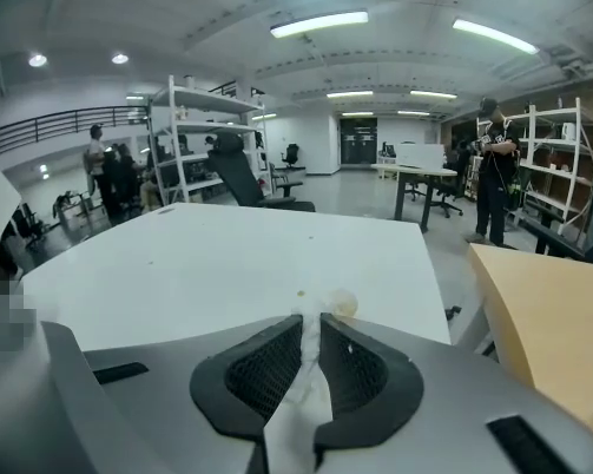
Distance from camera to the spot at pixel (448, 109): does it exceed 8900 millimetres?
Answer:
No
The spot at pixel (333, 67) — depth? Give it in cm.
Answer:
~294.1 centimetres
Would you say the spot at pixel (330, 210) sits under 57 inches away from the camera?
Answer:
No
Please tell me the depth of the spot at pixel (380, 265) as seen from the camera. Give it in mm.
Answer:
~196 millimetres
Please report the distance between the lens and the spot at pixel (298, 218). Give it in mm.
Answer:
~354 millimetres
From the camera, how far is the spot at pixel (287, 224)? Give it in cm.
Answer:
~33.5 centimetres
